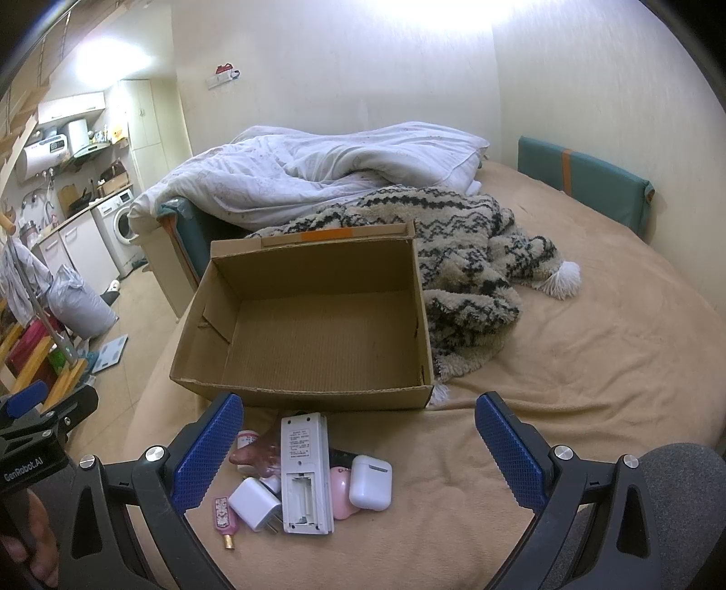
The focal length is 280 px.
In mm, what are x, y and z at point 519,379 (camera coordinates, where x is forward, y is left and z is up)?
(308, -202, -82)

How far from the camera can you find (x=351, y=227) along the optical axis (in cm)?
50.2

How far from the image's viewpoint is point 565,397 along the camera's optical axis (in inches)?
10.41

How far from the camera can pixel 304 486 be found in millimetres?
221

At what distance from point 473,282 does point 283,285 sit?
0.905 ft

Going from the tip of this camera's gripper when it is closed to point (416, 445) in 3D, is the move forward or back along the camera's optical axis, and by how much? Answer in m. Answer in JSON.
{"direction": "forward", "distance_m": 0.141}

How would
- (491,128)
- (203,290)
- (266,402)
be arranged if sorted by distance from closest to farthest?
(266,402) → (203,290) → (491,128)

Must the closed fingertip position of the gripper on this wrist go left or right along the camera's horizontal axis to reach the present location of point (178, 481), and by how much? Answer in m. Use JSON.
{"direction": "left", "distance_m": 0.054}

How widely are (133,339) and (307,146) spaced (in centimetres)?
145.0

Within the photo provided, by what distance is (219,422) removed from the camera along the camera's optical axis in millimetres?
88

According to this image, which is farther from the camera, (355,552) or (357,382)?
(357,382)

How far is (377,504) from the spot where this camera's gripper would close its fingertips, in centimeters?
15.9

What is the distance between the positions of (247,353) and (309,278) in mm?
142

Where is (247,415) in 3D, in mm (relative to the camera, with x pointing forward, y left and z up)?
(316, 143, -126)

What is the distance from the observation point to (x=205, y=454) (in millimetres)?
75

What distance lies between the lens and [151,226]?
0.726m

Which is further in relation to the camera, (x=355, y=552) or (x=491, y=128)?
(x=491, y=128)

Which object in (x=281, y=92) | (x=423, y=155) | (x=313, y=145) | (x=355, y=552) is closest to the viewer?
(x=355, y=552)

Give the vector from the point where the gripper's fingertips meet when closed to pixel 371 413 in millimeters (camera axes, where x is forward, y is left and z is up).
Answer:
(177, -11, -76)

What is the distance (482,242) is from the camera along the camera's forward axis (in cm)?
43.9

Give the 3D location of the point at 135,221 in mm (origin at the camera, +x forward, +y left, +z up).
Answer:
(697, 785, 328)

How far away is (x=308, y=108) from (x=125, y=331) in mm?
1818

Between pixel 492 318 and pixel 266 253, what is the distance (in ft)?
0.971

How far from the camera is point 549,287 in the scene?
16.39 inches

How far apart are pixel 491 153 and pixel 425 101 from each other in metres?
0.573

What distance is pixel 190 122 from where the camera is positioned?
4.240 feet

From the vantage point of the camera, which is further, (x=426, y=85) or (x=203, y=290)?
(x=426, y=85)
